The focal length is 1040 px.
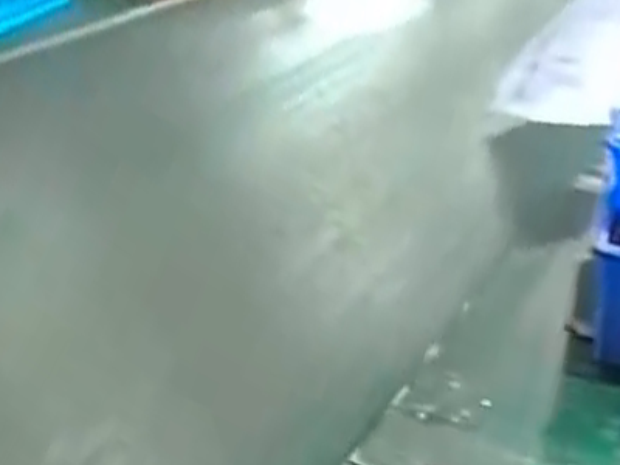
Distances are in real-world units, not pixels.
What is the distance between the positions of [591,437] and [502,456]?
5.2 cm

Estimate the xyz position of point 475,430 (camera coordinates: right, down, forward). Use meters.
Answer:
(0.093, 0.111, 0.585)

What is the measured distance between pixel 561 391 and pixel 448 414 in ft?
0.23

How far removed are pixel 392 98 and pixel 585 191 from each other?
402mm

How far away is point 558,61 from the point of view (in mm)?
1087

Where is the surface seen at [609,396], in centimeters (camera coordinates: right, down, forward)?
(17.8, 9.7, 61.4)

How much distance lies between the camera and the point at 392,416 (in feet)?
1.97

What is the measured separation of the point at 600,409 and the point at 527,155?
526 mm

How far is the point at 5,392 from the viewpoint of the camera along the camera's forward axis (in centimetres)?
152.7

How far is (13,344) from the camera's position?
1523mm

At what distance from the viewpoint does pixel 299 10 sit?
6.625ft

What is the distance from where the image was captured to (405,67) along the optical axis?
1.19 m

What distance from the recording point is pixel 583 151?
1.10 m

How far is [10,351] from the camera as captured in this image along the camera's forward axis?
1522 millimetres

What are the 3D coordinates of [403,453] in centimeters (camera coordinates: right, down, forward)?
(5.3, 12.4, 58.8)

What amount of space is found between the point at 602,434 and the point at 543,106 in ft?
1.82

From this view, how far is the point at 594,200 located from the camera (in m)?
0.91

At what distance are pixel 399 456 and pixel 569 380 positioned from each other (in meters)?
0.12
